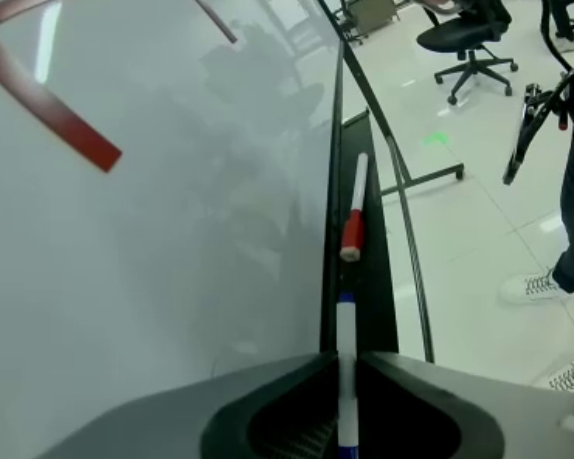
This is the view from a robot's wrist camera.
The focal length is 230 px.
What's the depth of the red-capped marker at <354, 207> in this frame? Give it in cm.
18.4 cm

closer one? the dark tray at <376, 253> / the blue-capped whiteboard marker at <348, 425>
the blue-capped whiteboard marker

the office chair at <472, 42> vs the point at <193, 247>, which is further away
the office chair at <472, 42>

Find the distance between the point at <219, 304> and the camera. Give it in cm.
9.4 cm

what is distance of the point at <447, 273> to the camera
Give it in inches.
32.2 in

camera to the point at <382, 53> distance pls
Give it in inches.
94.5 in

